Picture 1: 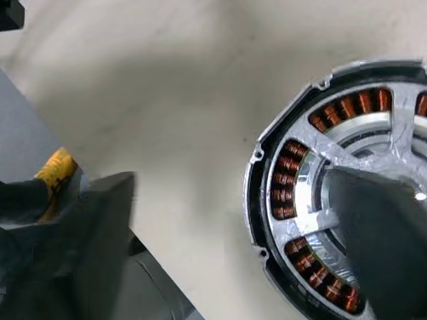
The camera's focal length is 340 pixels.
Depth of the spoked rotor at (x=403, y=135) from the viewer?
approx. 112 mm
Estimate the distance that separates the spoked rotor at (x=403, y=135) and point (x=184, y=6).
approx. 144 mm
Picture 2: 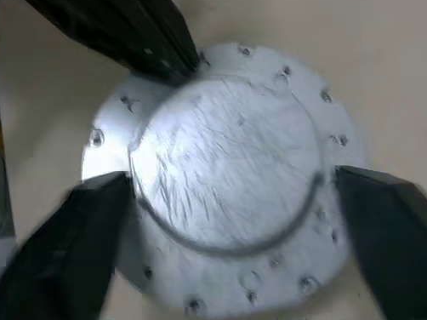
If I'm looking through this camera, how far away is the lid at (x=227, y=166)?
approx. 98 mm
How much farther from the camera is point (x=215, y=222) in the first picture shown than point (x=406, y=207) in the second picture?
97 mm
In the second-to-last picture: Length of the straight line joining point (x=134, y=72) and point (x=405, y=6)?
approx. 147 mm
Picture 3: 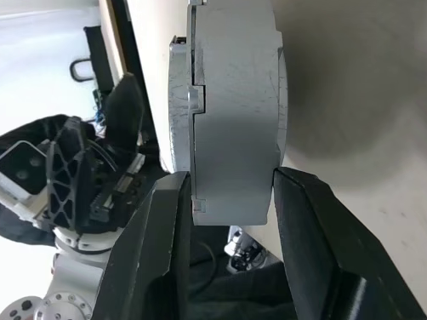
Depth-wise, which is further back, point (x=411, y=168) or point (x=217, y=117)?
point (x=411, y=168)
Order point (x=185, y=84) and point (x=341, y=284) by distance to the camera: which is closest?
point (x=341, y=284)
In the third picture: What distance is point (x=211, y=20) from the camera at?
approx. 99 mm
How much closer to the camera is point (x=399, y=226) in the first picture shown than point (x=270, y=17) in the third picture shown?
26 mm
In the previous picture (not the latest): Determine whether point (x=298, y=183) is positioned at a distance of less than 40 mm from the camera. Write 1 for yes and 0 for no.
0
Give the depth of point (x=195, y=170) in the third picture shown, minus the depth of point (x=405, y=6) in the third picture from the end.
-54 mm
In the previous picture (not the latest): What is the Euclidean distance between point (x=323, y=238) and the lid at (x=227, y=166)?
approx. 34 mm
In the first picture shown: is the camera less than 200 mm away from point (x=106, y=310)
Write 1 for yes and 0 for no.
1
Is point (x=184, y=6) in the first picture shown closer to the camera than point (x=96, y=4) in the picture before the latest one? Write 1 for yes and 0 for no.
0
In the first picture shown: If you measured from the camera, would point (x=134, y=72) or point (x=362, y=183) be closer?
point (x=362, y=183)
